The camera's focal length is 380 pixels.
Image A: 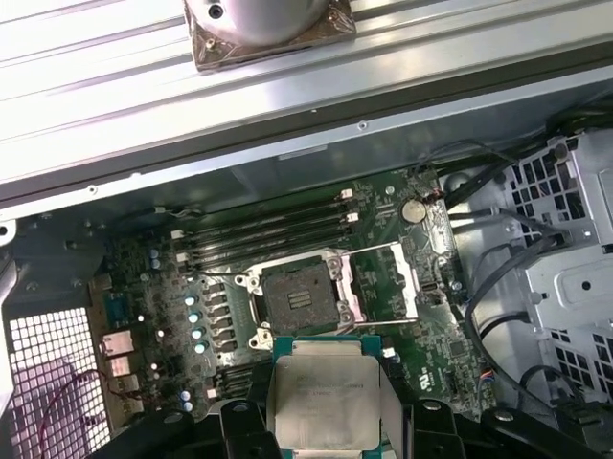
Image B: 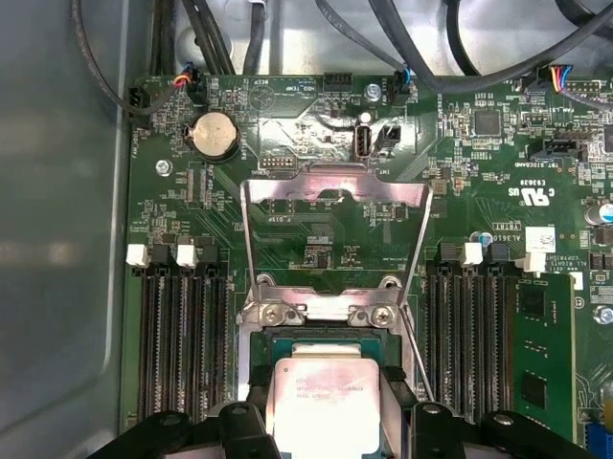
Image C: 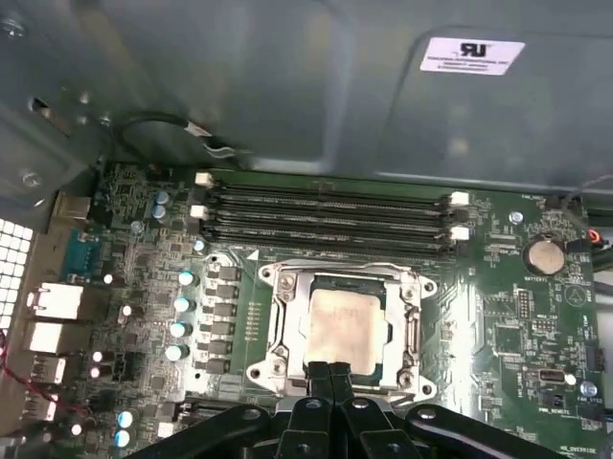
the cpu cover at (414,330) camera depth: 209 millimeters
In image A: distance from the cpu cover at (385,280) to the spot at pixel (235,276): 130 millimeters
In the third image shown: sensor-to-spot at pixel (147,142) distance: 207 millimeters
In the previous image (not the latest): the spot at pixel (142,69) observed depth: 182 millimeters
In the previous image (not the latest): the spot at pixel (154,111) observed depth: 158 millimeters
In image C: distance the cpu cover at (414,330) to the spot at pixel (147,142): 179 millimeters
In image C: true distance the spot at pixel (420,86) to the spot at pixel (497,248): 123 millimeters
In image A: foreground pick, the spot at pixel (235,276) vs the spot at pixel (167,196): the spot at pixel (167,196)
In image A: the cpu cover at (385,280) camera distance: 329 millimeters
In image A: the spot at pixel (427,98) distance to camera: 187 millimeters
